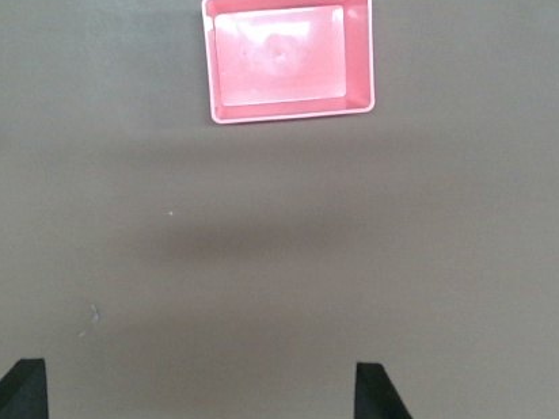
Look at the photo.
Determine whether pixel (130,48) or pixel (248,410) is closer to the camera.
Pixel (130,48).
How far is the pink box at (291,53) located from pixel (213,159)?
131mm.
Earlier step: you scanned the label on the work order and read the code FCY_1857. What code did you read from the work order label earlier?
The code I read from the work order label was FCY_1857.
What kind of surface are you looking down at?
A plain, greyish-brown flat surface.
Is the separation between the pink box at (291,53) and the camera under 260mm?
No.
Range to pixel (400,7)?
517mm.
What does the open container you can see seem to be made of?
It seems to be made of shiny plastic.
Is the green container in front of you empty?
It's empty, but it's pink, not green.
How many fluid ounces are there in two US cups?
There are 16 US fluid ounces in two US cups.
